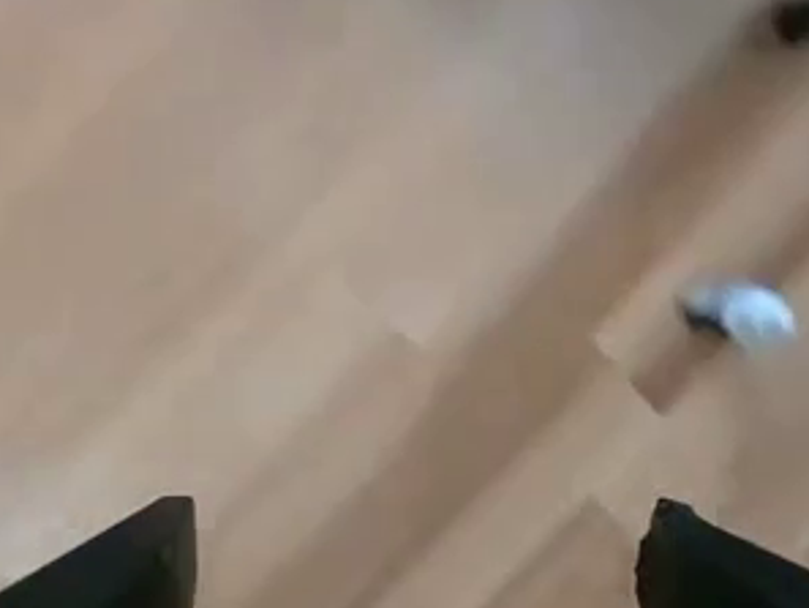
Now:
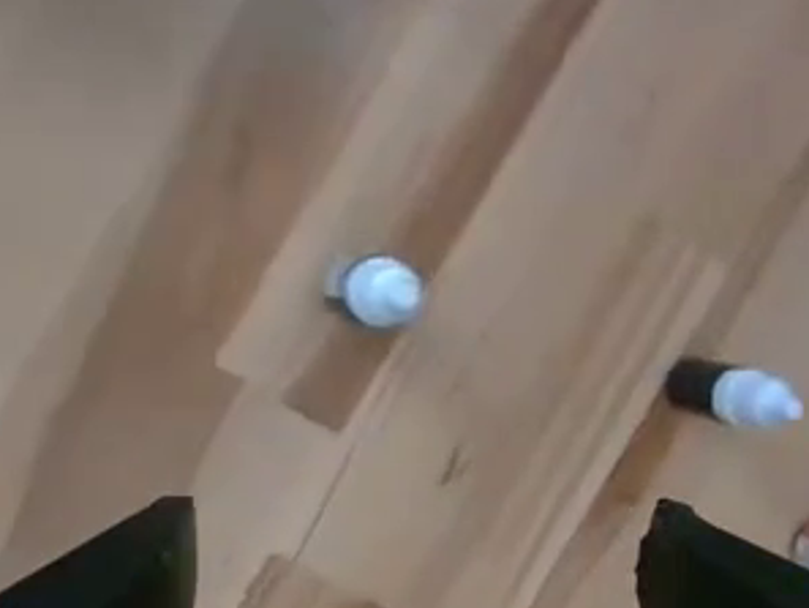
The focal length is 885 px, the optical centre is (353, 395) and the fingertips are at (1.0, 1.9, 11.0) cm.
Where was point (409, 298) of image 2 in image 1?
[779, 318]
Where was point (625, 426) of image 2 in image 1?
out of view
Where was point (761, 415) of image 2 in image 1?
out of view
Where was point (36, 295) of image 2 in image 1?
[485, 257]
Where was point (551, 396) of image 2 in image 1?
out of view
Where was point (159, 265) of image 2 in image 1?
[580, 253]
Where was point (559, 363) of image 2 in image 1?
out of view
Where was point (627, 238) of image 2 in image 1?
out of view
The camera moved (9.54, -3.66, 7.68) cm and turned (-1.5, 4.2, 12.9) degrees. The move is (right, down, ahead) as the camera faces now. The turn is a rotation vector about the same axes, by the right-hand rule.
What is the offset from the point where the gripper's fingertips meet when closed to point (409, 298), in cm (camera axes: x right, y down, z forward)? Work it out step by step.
In image 1: (779, 318)
Lens distortion: small
Without the rotation = (779, 318) rotated by (1.5, -4.2, -12.9) degrees = (674, 214)
Shift in x = 674 − 409 = 265 px
Pixels from centre = 674 − 353 = 321 px
Depth = (focal length × move right − pixels from centre × move ahead) / shift = (885 × 9.54 − 321 × 7.68) / 265 = (8442.9 − 2465.28) / 265 = 5977.62 / 265 = 22.6 cm
Right of the camera = (x − centre x) × depth / focal length = (409 − 353) × 22.6 / 885 = 1.4 cm
Down from the camera = (y − centre y) × depth / focal length = (298 − 395) × 22.6 / 885 = -2.5 cm
Offset = (right, down, depth) − fingertips = (1.4, -2.5, 22.6) − (1.0, 1.9, 11.0) = (0.4, -4.4, 11.6) cm
Between the fingers? no
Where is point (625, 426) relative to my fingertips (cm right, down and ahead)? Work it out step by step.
In image 1: out of view, so can't triangulate
Estimated depth ≈ 29.4 cm
Right of the camera = (x − centre x) × depth / focal length = (625 − 353) × 29.4 / 885 = 9.0 cm
Down from the camera = (y − centre y) × depth / focal length = (426 − 395) × 29.4 / 885 = 1.0 cm
Offset = (right, down, depth) − fingertips = (9.0, 1.0, 29.4) − (1.0, 1.9, 11.0) = (8.0, -0.9, 18.4) cm
Between the fingers? no
